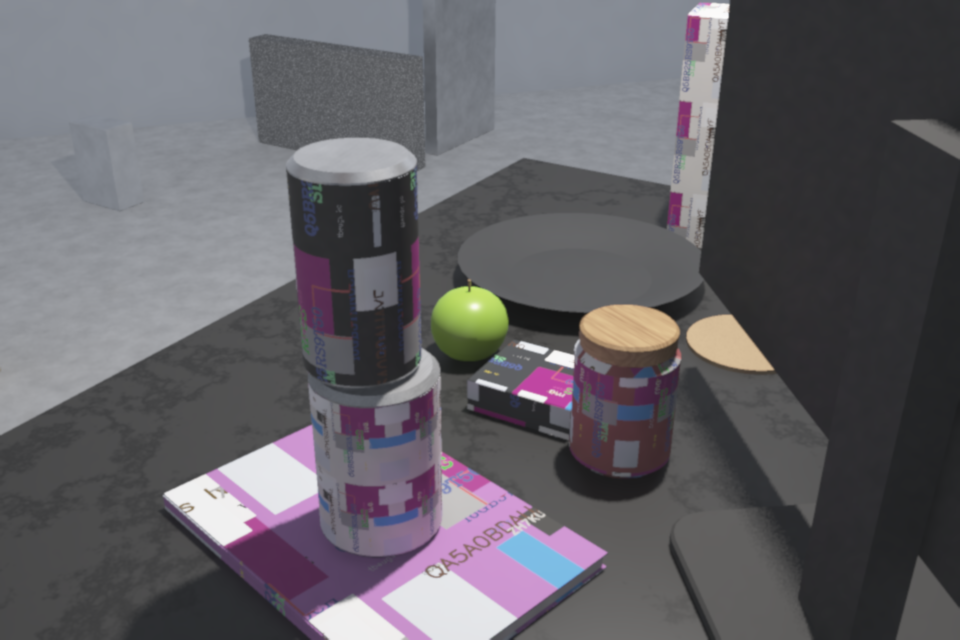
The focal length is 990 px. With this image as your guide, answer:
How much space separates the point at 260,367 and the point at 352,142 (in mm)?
326

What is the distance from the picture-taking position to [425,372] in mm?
550

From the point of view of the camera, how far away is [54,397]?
207.9 cm

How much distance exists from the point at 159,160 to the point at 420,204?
1038mm

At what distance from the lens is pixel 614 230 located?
3.355 feet

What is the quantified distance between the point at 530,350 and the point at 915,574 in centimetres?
31.6

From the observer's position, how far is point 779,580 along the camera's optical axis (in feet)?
1.850

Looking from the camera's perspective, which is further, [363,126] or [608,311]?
[363,126]

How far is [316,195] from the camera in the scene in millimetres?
481

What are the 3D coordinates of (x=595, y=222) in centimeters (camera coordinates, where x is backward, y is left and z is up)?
(-103.4, -12.0, 10.2)

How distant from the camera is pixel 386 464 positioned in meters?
0.544

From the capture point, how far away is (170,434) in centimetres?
71.2

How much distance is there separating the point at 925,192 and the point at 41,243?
281.2cm

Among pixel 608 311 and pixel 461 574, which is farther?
pixel 608 311

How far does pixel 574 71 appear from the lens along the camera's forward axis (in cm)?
442.9

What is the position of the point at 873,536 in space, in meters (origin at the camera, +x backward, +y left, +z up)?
(-0.463, -0.184, -0.101)

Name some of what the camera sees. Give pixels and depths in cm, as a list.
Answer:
- can [379,462]: 54.2 cm
- jar [624,390]: 62.9 cm
